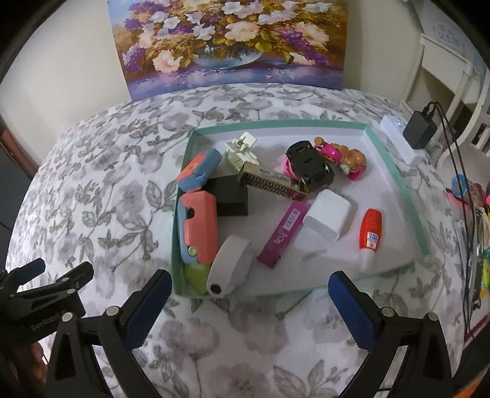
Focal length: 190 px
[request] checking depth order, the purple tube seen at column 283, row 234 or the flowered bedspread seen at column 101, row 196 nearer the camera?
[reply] The purple tube.
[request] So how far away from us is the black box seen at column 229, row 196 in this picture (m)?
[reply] 0.197 m.
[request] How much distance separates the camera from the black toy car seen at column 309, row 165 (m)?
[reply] 0.195 m.
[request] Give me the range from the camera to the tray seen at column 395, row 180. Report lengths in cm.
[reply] 20.8 cm.
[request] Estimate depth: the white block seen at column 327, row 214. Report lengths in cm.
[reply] 18.1 cm.
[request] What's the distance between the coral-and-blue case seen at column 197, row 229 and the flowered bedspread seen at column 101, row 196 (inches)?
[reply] 9.1 in.
